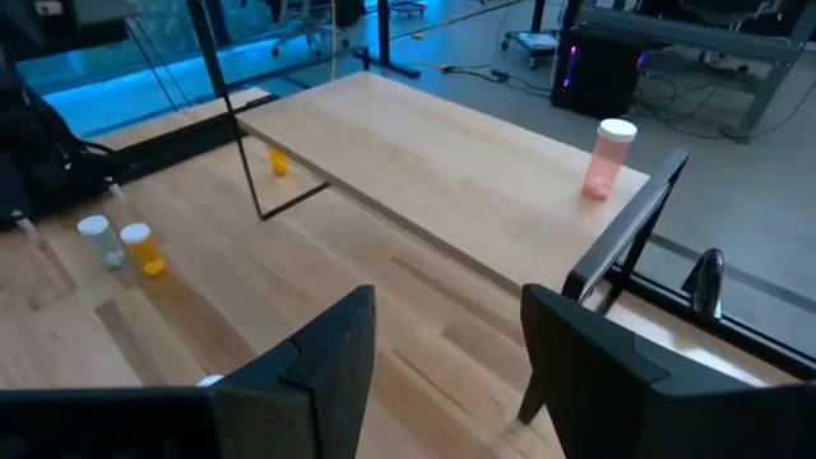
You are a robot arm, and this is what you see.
<question>Quick check: fingertips to the pink bottle, along the approach axis, how far? Give it in inches.</question>
<answer>8.8 inches forward.</answer>
<question>Does the end effector need a leftward or rightward shift to align with the pink bottle?</question>
<answer>Hmm, right.</answer>
<question>Looking at this wrist-camera photo, should the end effector go up or down to be pointed right at the pink bottle?</question>
<answer>It has to go up to point at the pink bottle.</answer>
